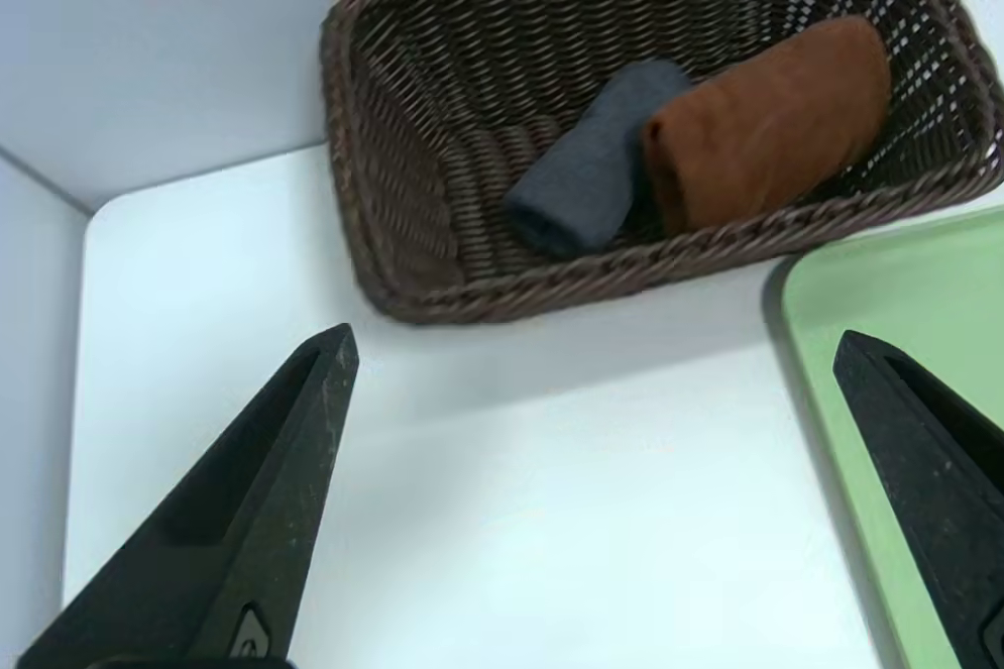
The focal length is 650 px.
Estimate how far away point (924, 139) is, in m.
0.310
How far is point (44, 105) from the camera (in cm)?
38.5
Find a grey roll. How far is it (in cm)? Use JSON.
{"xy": [584, 187], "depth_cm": 33.5}
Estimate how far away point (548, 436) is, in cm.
36.0
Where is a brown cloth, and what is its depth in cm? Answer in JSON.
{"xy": [768, 126], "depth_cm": 30.5}
